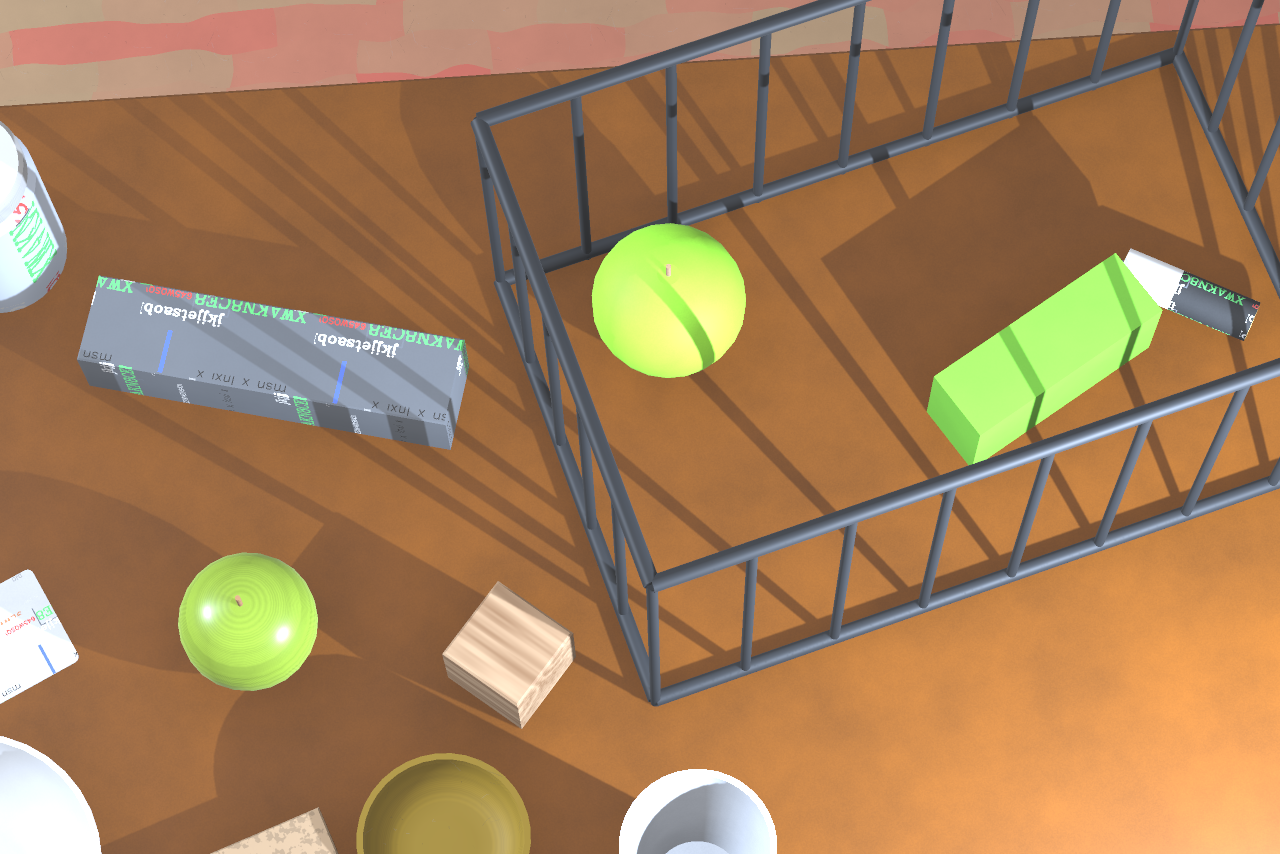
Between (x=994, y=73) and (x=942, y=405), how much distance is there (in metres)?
0.20

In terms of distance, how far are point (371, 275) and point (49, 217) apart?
0.16 m

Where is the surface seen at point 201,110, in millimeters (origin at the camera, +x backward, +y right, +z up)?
(-1723, -226, 163)

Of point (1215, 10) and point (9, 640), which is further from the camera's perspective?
point (1215, 10)

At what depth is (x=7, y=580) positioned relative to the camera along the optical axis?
1640 mm

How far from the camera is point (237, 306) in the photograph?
1645 millimetres

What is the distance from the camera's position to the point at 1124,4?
275.3 cm

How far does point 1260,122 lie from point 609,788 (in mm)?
480

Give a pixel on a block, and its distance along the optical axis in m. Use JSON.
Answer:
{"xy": [1043, 360], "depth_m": 1.618}

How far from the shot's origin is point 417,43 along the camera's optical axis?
2749mm

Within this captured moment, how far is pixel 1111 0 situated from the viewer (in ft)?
5.34

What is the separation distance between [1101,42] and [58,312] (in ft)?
1.77

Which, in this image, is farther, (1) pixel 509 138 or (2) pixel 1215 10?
(2) pixel 1215 10

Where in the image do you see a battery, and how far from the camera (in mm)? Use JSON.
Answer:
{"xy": [1193, 295], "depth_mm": 1660}

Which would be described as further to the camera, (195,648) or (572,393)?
(195,648)

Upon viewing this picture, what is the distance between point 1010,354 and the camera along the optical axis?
161.9 centimetres

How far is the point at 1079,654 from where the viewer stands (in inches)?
63.84

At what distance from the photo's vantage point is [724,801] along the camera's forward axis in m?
1.53

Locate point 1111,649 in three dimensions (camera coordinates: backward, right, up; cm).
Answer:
(-162.2, 22.8, -10.8)
